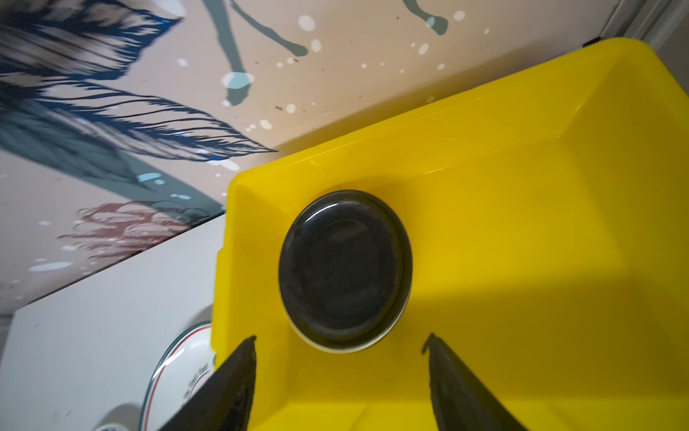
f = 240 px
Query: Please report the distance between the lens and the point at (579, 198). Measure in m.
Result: Around 0.230 metres.
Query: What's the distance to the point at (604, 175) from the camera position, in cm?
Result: Around 20.9 centimetres.
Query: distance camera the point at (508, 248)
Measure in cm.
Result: Around 23.9 centimetres.
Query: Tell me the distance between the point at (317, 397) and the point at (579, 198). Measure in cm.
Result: Around 32.0 centimetres.
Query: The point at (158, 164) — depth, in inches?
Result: Around 12.4 inches.
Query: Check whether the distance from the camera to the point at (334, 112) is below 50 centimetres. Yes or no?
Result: Yes.
